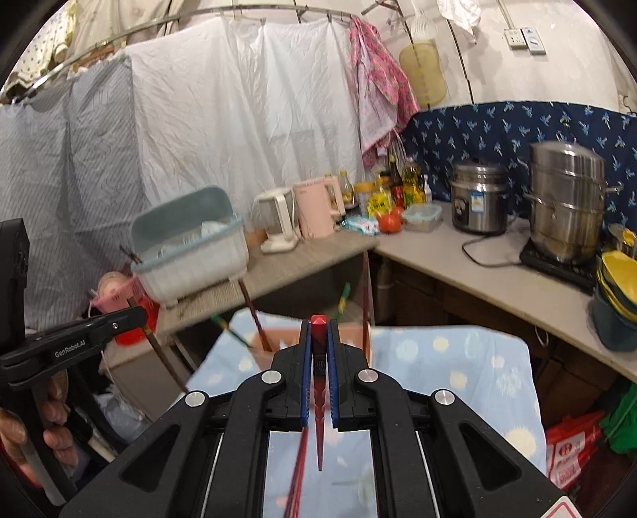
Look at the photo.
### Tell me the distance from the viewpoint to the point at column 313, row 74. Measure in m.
0.936 m

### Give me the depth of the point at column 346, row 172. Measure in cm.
115.6 cm

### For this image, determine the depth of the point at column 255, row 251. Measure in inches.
39.5 in

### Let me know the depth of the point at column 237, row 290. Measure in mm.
744 mm

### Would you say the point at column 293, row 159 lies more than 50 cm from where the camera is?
yes

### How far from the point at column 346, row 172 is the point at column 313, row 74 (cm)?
54.6 cm

